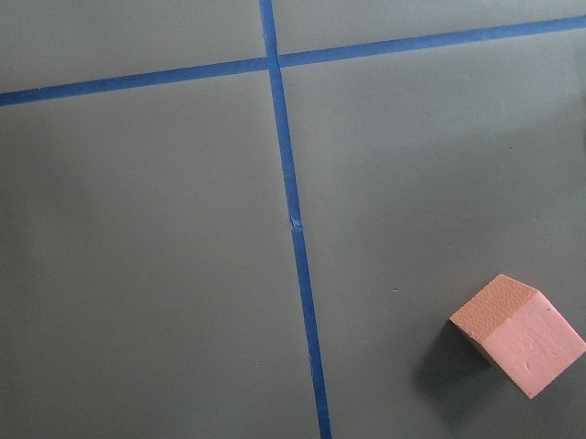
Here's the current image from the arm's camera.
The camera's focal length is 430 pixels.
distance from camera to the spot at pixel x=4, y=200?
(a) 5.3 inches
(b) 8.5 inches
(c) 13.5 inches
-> (c) 13.5 inches
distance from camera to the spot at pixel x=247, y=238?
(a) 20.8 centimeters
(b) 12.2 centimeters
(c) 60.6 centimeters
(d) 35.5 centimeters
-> (d) 35.5 centimeters
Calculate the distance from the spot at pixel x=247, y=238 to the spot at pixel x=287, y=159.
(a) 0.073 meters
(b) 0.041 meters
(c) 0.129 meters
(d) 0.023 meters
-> (a) 0.073 meters
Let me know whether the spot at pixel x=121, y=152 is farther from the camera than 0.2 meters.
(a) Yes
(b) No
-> (a) Yes
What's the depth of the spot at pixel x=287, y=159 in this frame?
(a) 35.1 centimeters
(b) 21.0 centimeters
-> (a) 35.1 centimeters
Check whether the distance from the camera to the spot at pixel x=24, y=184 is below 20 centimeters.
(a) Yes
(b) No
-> (b) No
